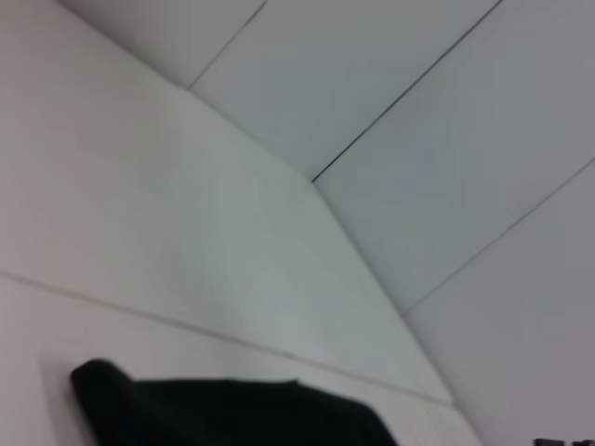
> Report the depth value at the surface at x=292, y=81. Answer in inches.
About 41.5in.
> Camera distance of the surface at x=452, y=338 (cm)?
About 97.1cm.
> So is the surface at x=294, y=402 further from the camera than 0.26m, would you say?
Yes.
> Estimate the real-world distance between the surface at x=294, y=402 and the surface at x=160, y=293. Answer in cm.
About 15.7cm.
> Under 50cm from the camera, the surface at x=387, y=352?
No.
